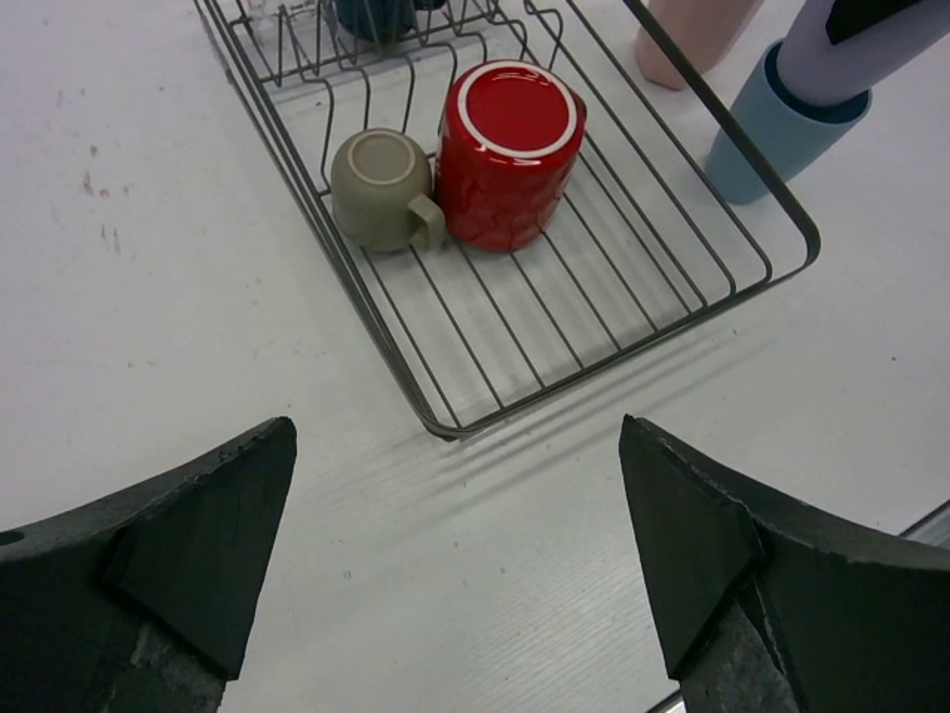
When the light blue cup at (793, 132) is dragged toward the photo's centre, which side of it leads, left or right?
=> left
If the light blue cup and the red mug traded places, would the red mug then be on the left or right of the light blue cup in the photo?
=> right
